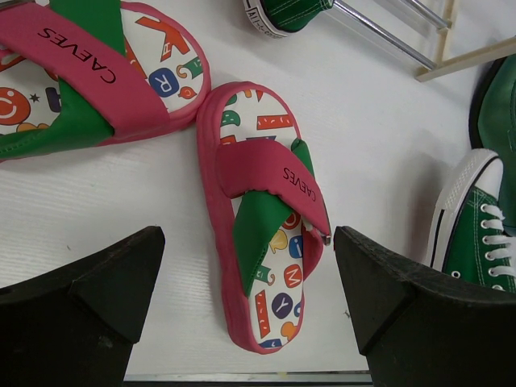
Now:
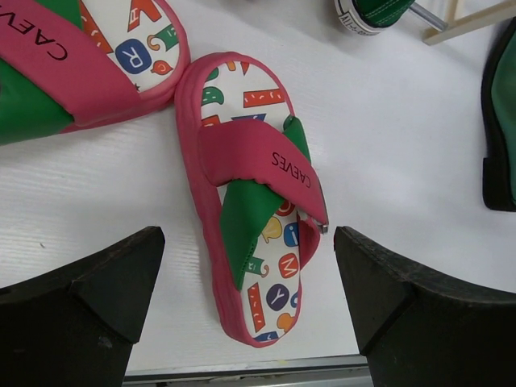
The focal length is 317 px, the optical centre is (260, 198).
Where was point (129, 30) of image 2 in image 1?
[161, 60]
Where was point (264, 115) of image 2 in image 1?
[274, 137]
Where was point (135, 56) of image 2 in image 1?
[166, 82]
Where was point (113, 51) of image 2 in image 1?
[147, 77]
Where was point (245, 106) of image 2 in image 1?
[258, 128]
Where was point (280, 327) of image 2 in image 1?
[283, 335]
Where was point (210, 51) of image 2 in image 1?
[229, 80]
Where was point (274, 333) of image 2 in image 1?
[278, 340]
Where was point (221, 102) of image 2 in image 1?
[238, 124]
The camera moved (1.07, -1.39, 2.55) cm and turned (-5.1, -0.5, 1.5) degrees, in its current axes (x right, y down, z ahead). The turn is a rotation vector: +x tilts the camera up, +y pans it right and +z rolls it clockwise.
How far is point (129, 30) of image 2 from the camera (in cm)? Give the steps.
Match in image 1: (161, 60)
Lens distortion: small
Without the rotation = (161, 60) rotated by (5.1, 0.5, -1.5) degrees = (156, 28)
Disparity in x = 156 − 129 = 27 px
Pixels from centre = 156 − 260 = -104 px
Depth = (focal length × move right − pixels from centre × move ahead) ÷ disparity = (317 × 1.07 − (-104) × 2.55) ÷ 27 = (339.19 − (-265.2)) ÷ 27 = 604.39 ÷ 27 = 22.4 cm
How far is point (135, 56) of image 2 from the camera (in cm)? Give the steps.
Match in image 1: (166, 82)
Lens distortion: small
Without the rotation = (166, 82) rotated by (5.1, 0.5, -1.5) degrees = (162, 52)
Disparity in x = 162 − 135 = 27 px
Pixels from centre = 162 − 260 = -98 px
Depth = (focal length × move right − pixels from centre × move ahead) ÷ disparity = (317 × 1.07 − (-98) × 2.55) ÷ 27 = (339.19 − (-249.9)) ÷ 27 = 589.09 ÷ 27 = 21.8 cm
